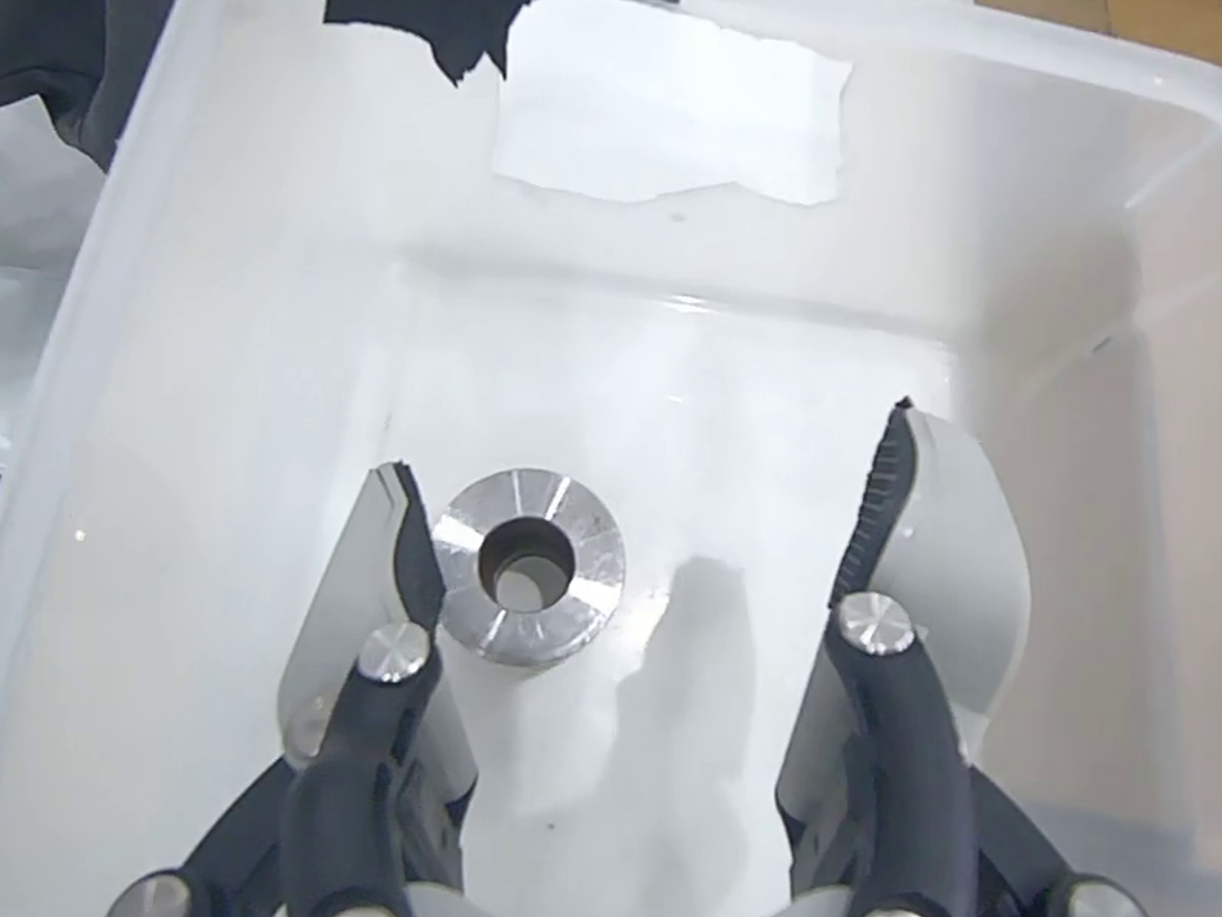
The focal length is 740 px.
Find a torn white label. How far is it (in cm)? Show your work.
Location: (622, 100)
Opposite edges: (501, 87), (838, 121)
Size in pixels = sqrt((838 - 501)**2 + (121 - 87)**2) = 339 px
Actual size ~ 7.0 cm
Depth = focal length * actual size / size in pixels = 740 * 7.0 / 339 = 15.3 cm
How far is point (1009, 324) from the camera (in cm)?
20.2
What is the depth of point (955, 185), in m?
0.164
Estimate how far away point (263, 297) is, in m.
0.156
